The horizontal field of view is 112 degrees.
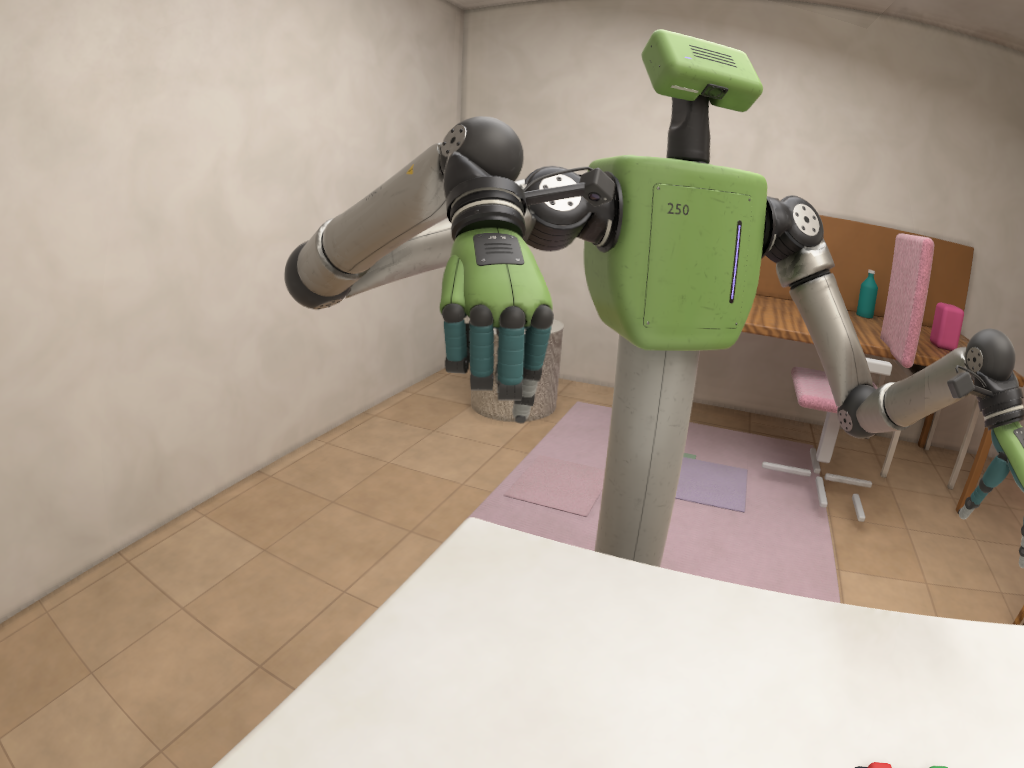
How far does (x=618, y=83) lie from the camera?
2.926 m

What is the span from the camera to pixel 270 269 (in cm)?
224.1

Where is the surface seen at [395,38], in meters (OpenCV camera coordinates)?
(-0.693, -2.055, 2.609)

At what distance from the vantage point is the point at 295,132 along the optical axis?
2.171 meters

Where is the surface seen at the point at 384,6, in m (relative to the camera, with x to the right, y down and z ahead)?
(-0.739, -2.189, 2.441)

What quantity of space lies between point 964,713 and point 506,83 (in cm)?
381.3

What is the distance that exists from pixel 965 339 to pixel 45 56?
450.8 cm

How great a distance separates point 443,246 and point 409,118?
2.737m

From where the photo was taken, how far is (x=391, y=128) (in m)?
2.802

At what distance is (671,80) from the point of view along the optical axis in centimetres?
64.2

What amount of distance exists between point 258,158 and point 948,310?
3330mm

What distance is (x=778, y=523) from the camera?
2.021 metres

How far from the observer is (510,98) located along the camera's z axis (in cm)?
324.5

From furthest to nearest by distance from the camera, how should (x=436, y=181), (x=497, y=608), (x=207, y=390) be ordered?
1. (x=207, y=390)
2. (x=497, y=608)
3. (x=436, y=181)

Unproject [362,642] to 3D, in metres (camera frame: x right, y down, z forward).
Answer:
(-0.185, 0.320, 0.578)

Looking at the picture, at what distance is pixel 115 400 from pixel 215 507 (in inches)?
26.66

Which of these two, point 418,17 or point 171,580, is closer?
point 171,580

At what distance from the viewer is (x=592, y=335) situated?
139.81 inches

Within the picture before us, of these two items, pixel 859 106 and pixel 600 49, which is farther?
pixel 600 49

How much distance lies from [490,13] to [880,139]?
2.717 metres

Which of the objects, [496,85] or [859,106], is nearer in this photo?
[859,106]

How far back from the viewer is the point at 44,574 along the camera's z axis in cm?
132.0

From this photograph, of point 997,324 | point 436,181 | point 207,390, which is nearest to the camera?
point 436,181
